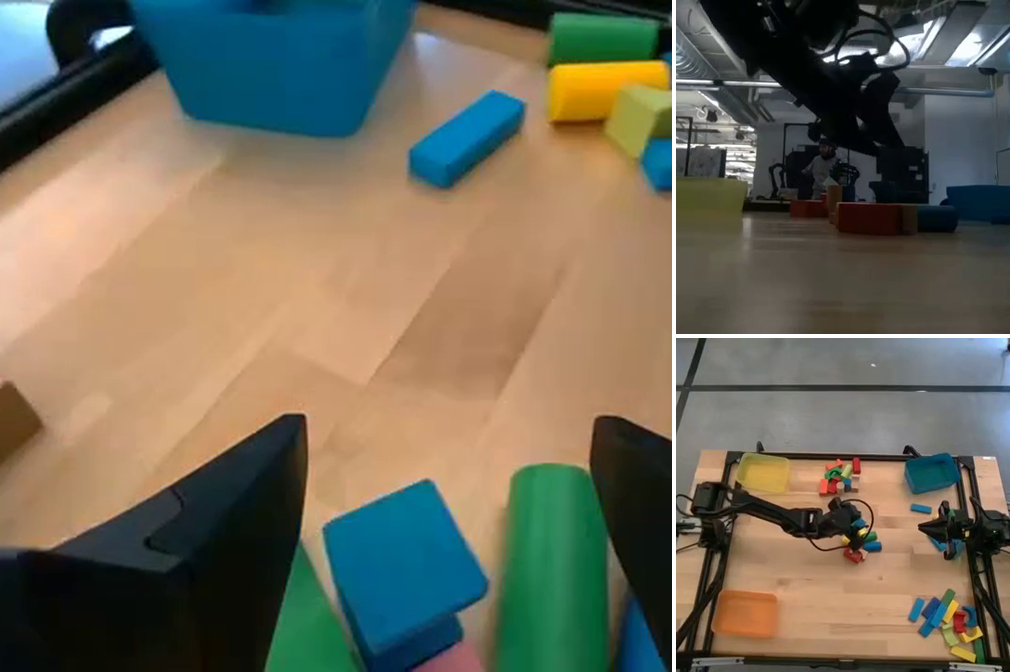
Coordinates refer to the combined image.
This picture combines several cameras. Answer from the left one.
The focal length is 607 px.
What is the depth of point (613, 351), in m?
0.247
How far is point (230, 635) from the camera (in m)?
0.070
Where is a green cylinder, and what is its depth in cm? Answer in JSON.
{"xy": [553, 559], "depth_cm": 16.8}
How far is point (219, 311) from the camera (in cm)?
26.2
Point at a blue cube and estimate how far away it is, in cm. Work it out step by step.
Pixel: (404, 559)
Edge pixels: (342, 607), (471, 550)
Size in the image = sqrt((471 - 342)**2 + (607 - 550)**2) = 141 px
Real size ~ 3.2 cm
Distance = focal length * real size / size in the image = 607 * 3.2 / 141 = 13.8 cm
